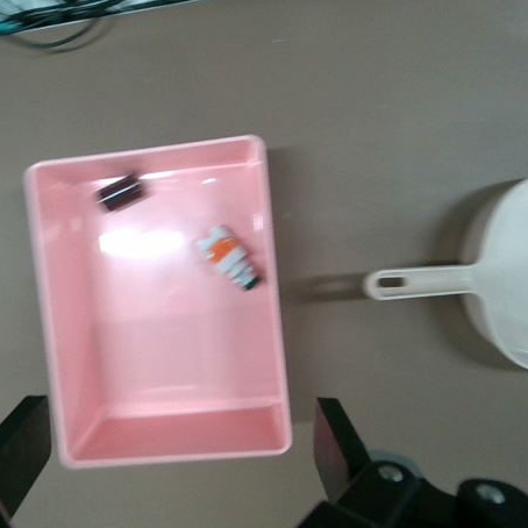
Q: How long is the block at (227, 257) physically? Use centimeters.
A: 8.2 cm
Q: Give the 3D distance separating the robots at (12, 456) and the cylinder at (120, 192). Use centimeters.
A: 43.9 cm
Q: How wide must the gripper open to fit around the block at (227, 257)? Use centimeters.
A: 4.4 cm
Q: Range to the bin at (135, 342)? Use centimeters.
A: 56.5 cm
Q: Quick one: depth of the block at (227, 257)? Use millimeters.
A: 533 mm
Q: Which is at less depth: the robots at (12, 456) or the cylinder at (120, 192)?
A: the robots
